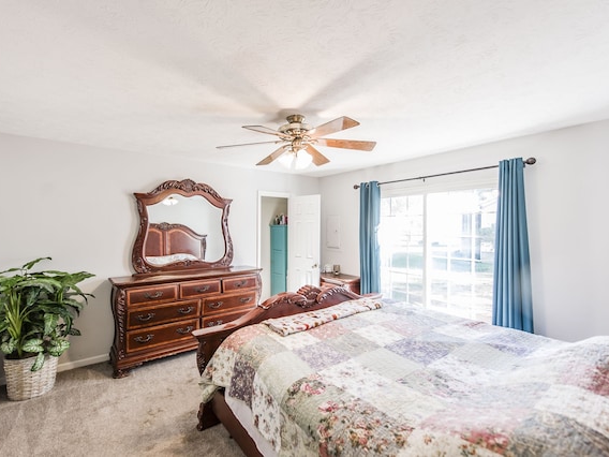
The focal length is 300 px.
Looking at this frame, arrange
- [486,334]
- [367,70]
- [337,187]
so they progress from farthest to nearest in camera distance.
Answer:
[337,187] > [486,334] > [367,70]

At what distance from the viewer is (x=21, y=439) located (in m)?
2.02

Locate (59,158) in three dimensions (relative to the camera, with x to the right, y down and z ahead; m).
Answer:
(-2.56, -0.73, 3.03)

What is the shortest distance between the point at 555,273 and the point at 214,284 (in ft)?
11.5

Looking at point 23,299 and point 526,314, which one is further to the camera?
point 526,314

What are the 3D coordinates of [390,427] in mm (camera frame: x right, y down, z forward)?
(322, 749, 1143)

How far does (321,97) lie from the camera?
6.76 feet

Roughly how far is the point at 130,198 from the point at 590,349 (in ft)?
13.3

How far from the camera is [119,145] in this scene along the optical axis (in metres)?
3.20

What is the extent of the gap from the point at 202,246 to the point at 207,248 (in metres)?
0.08

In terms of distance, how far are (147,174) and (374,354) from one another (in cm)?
323

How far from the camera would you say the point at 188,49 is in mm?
1493

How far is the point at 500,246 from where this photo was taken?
123 inches

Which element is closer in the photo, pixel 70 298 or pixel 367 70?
pixel 367 70

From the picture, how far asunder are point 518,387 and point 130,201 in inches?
149

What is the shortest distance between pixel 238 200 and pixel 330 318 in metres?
2.56

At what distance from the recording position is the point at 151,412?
7.72 feet

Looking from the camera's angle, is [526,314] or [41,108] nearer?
[41,108]

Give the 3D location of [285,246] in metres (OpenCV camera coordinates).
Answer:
(-0.35, 0.32, 5.39)

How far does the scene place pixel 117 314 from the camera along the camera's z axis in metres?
2.92

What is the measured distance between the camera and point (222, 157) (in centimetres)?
375

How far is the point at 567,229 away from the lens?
286 centimetres

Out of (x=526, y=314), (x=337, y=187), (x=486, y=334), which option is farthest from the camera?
(x=337, y=187)
